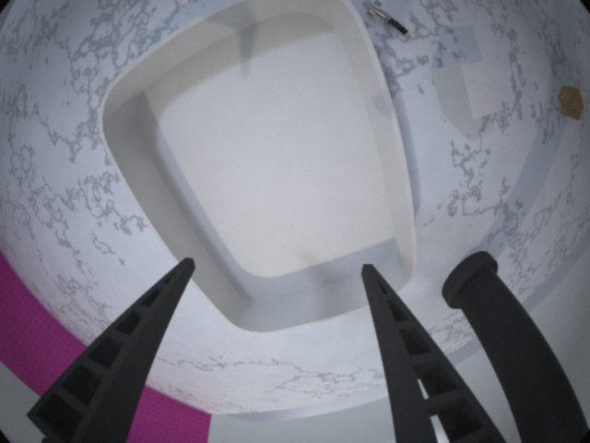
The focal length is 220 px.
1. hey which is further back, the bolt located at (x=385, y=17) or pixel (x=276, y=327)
Comparing how far the bolt located at (x=385, y=17) and pixel (x=276, y=327) are from the camera, the farther is pixel (x=276, y=327).
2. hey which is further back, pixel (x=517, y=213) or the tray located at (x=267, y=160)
Comparing how far pixel (x=517, y=213) and the tray located at (x=267, y=160) are from the camera, the farther is pixel (x=517, y=213).
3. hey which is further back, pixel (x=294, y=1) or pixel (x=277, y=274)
Comparing how far pixel (x=294, y=1) and pixel (x=277, y=274) are from the camera, the farther is pixel (x=277, y=274).
